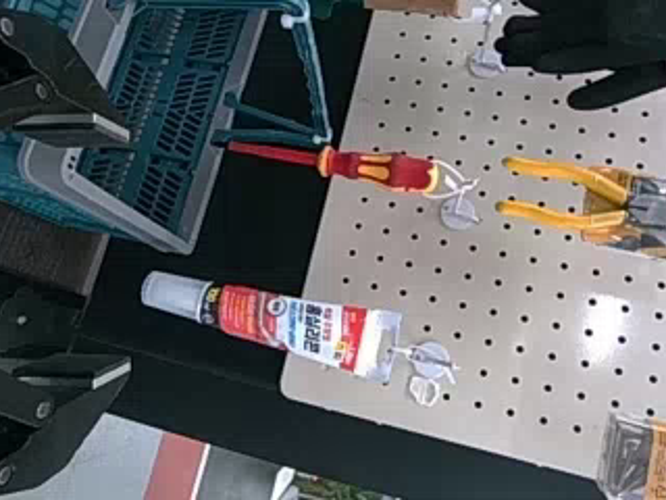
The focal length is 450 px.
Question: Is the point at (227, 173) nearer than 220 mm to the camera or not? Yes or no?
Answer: No

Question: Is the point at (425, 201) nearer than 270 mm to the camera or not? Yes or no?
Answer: No

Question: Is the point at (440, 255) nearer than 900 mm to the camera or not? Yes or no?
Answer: Yes

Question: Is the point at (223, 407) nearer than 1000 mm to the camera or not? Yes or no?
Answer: Yes

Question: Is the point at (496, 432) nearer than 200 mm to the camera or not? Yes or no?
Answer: No

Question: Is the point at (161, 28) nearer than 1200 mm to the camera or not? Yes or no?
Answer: Yes

